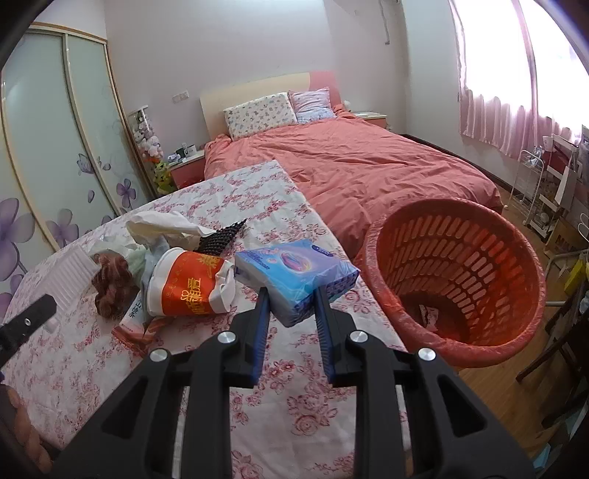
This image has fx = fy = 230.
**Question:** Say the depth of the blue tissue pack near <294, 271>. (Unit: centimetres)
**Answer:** Approx. 12.6 centimetres

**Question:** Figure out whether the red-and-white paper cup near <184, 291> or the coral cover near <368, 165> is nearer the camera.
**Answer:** The red-and-white paper cup

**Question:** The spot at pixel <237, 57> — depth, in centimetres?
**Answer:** Approx. 177.1 centimetres

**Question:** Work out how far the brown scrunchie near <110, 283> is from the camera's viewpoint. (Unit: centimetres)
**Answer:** Approx. 21.8 centimetres

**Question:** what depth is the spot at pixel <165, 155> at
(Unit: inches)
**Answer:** Approx. 85.0 inches

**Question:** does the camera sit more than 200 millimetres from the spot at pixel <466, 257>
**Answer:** Yes

